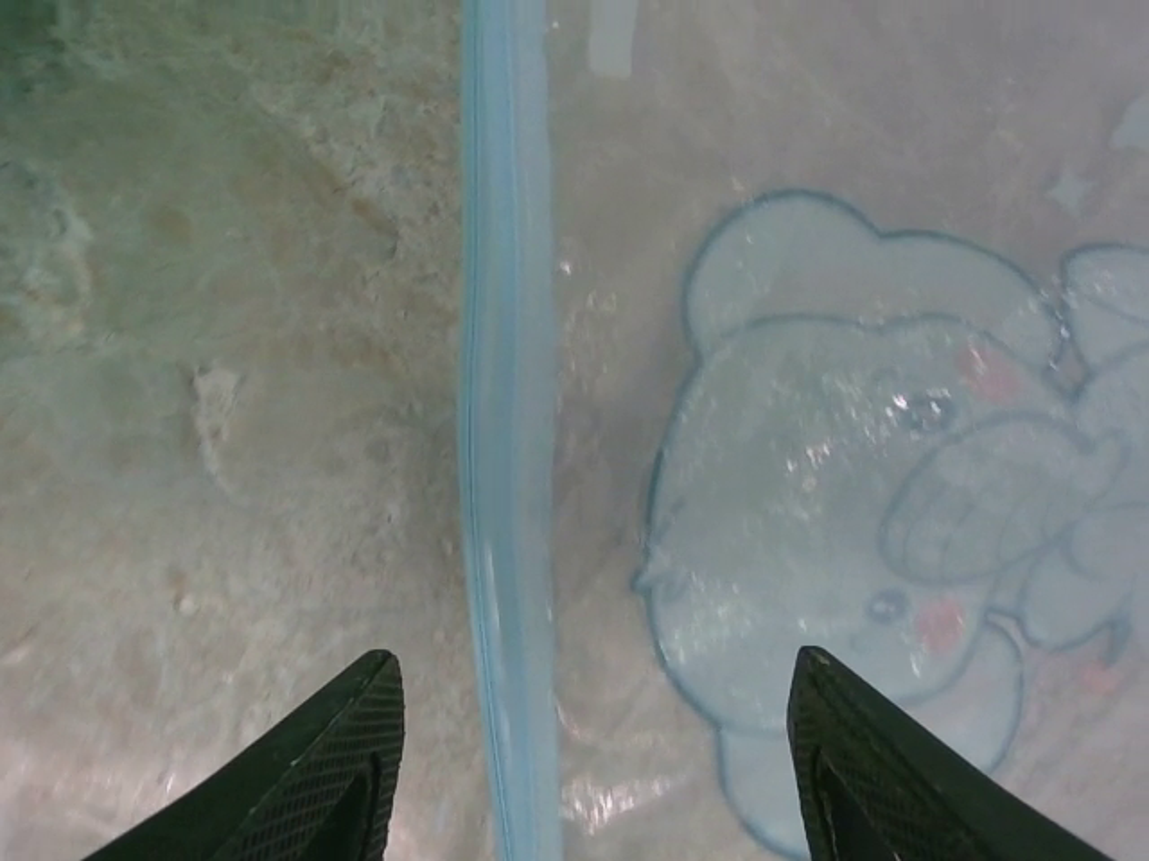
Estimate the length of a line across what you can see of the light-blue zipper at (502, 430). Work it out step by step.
True span ≈ 2.1 cm
Opposite edges: (458, 431), (553, 429)
Apparent span = √((553 − 458)² + (431 − 429)²) = 95 px
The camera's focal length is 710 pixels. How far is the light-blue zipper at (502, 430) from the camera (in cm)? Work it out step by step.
Distance from the camera = focal length × true span ÷ apparent span = 710 × 2.1 ÷ 95 = 15.7 cm
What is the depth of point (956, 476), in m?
0.183
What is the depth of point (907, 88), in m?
0.175
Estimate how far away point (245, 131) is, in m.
0.138
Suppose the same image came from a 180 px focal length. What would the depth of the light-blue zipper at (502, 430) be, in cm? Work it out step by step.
Distance from the camera = focal length × true span ÷ apparent span = 180 × 2.1 ÷ 95 = 4.0 cm
